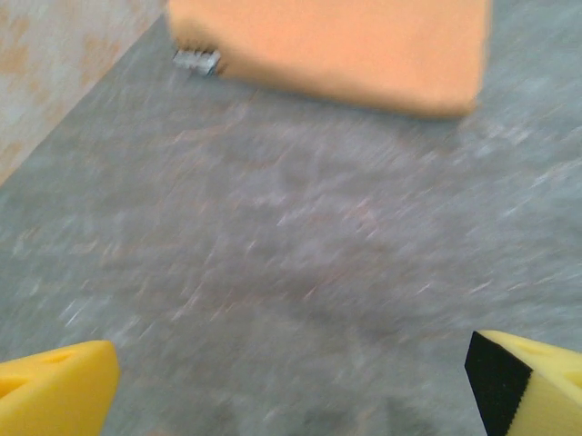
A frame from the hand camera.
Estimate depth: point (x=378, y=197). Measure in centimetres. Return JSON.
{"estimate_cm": 19.7}
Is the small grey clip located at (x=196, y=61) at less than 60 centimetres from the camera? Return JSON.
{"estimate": true}
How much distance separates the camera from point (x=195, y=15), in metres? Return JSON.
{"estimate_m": 0.235}
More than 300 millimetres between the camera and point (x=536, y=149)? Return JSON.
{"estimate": false}
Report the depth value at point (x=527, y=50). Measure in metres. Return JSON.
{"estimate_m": 0.253}
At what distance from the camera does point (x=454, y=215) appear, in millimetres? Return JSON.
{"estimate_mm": 187}
